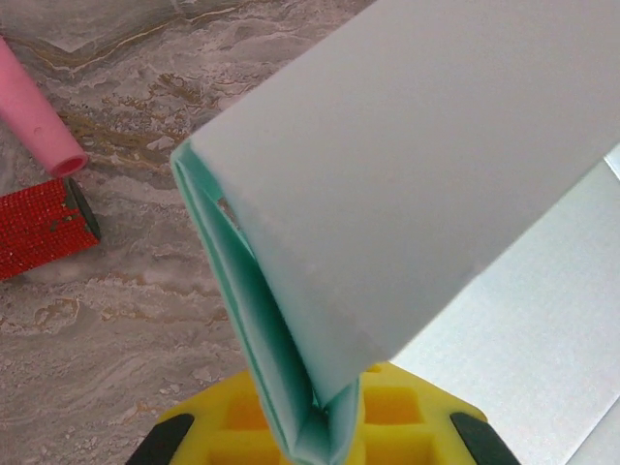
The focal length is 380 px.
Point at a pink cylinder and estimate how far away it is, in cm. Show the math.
Pixel: (39, 116)
Endpoints: (8, 125), (46, 98)
Size in the image = √((46 − 8)² + (125 − 98)²) = 47 px
Actual size ≈ 2.4 cm
Depth = focal length × actual size ÷ size in the image = 380 × 2.4 ÷ 47 = 19.4 cm
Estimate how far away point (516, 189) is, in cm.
6.6
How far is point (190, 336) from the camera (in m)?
0.22
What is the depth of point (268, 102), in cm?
7.0
